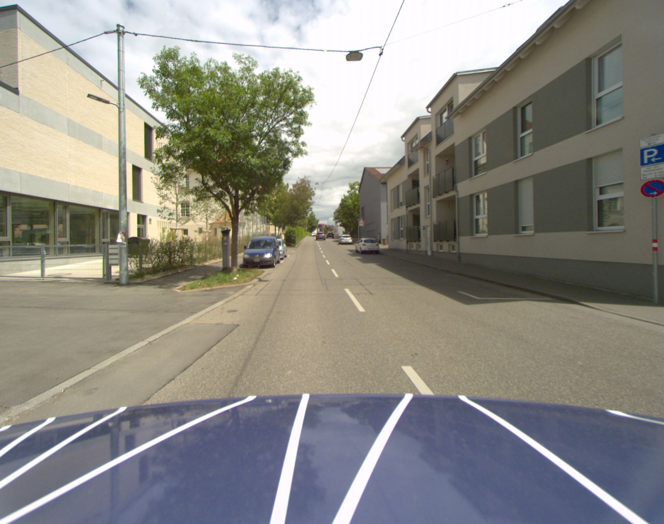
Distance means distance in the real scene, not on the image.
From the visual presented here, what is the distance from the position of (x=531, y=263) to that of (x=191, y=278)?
516 inches

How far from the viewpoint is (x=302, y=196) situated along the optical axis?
41139mm

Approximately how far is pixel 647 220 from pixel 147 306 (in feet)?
40.6

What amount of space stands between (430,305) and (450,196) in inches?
472

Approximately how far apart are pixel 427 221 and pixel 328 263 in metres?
7.74

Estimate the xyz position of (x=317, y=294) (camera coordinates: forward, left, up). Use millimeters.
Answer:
(9370, 479, -976)

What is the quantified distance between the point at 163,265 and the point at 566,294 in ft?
45.3

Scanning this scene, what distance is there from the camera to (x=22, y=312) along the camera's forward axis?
22.0ft

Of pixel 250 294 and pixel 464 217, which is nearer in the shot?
pixel 250 294

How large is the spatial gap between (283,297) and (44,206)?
16715 millimetres

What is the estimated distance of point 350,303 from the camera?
8001mm

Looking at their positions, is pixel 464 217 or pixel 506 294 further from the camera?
pixel 464 217

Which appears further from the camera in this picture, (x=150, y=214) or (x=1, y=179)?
(x=150, y=214)

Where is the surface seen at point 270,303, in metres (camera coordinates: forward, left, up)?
(8.09, 1.68, -1.10)

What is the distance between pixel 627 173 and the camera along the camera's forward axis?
8167 millimetres

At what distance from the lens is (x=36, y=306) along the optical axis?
23.8 ft

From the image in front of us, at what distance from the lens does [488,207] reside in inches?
562

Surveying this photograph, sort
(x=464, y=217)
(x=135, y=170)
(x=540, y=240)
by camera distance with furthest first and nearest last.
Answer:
(x=135, y=170), (x=464, y=217), (x=540, y=240)

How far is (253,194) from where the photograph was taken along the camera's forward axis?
12596mm

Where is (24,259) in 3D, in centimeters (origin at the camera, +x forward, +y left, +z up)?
(1276, 1406, 12)

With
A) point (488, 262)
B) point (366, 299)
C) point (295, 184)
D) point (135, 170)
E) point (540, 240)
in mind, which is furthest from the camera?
point (295, 184)

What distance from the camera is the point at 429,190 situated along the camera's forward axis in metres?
22.0

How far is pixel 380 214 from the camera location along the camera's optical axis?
1766 inches
